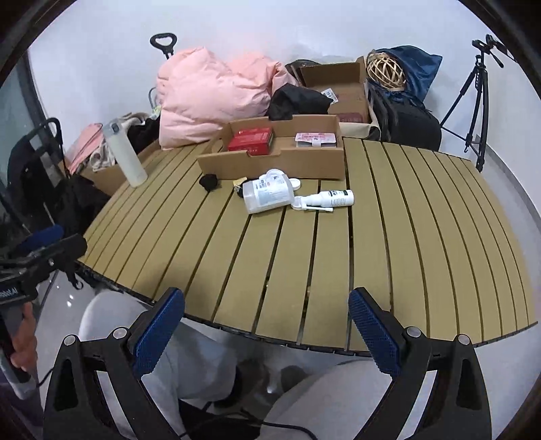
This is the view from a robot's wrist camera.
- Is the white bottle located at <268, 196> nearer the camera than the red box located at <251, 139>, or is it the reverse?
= white bottle
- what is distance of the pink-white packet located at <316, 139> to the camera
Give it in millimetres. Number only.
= 475
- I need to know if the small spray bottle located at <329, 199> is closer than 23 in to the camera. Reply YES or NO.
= YES
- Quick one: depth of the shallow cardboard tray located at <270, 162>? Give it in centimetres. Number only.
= 39.8
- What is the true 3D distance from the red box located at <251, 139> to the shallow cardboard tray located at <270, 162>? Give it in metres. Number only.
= 0.143
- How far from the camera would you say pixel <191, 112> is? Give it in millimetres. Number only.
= 542
